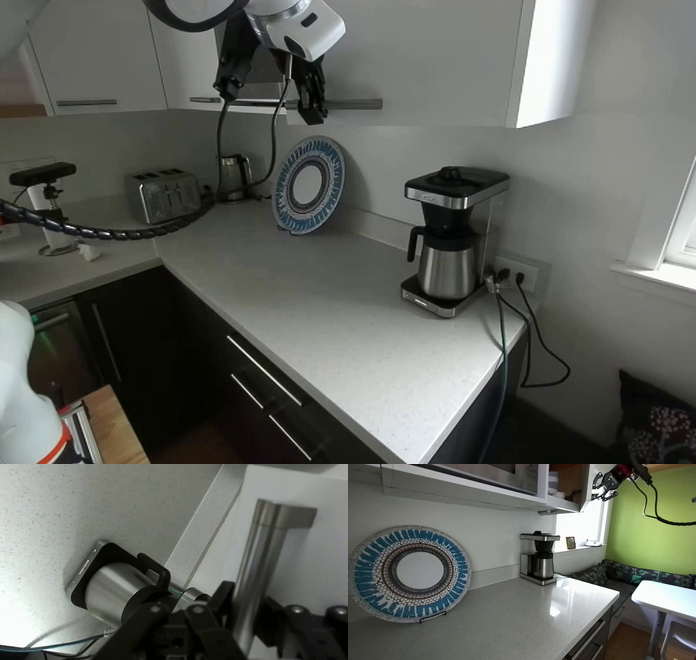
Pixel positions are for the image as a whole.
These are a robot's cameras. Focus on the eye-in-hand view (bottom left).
The scene depth at the metal bar handle at (261, 548) is 0.13 meters.
In terms of distance to the camera, between the spot at pixel (94, 536) and the spot at pixel (29, 472) the larger belongs to the spot at pixel (94, 536).
From the look of it, the spot at pixel (305, 604) is 0.14 meters from the camera.
Looking at the spot at pixel (311, 654) and the spot at pixel (128, 572), the camera sits closer to the spot at pixel (311, 654).
In camera coordinates, the spot at pixel (58, 496) has a depth of 0.59 meters.
The camera's distance to the spot at pixel (115, 575) comes out to 0.66 meters.
The direct distance between the metal bar handle at (261, 548) and the spot at pixel (128, 572) works out to 0.55 meters.
